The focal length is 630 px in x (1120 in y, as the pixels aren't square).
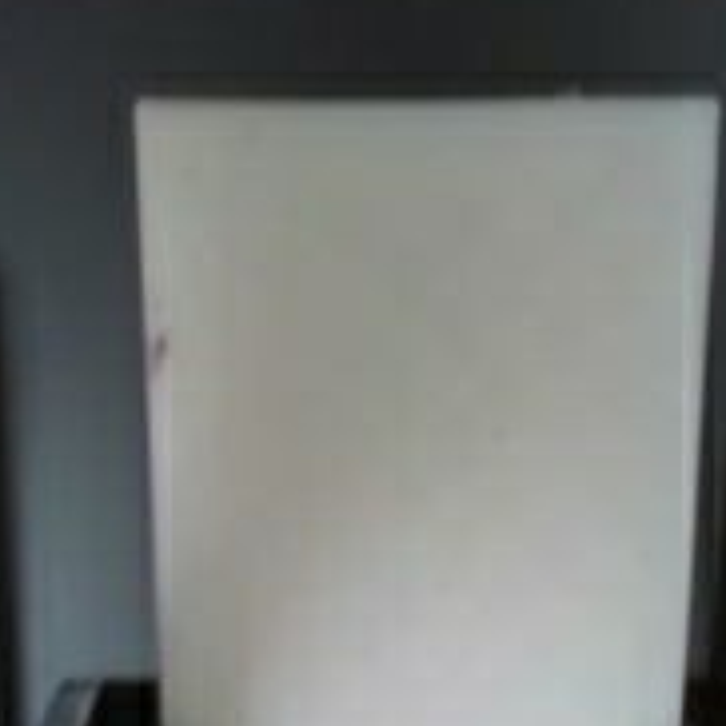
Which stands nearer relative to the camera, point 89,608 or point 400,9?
point 400,9

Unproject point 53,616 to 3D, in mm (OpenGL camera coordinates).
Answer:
(-141, -65, -288)

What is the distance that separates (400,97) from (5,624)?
0.22m

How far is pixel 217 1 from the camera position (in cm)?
25.3

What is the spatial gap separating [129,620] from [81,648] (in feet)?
0.08

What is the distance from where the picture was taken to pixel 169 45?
256 mm

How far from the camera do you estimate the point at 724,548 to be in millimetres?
270

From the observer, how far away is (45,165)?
0.865ft

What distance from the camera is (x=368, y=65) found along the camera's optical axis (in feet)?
0.83

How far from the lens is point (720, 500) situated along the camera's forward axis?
10.54 inches

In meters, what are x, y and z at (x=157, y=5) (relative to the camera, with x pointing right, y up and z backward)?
(-0.082, 0.080, -0.254)

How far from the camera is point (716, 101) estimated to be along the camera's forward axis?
24.8 cm

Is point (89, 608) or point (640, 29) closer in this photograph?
point (640, 29)

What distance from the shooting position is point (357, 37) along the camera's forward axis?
252mm

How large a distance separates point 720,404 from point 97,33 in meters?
0.27

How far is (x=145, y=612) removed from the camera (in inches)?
11.31

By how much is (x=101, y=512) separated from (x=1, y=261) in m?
0.07

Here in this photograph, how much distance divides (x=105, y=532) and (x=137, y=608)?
2.4 centimetres

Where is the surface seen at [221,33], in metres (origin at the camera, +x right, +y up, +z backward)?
(-0.056, 0.074, -0.254)

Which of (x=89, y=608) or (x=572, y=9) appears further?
(x=89, y=608)

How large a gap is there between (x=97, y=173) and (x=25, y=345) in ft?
0.18
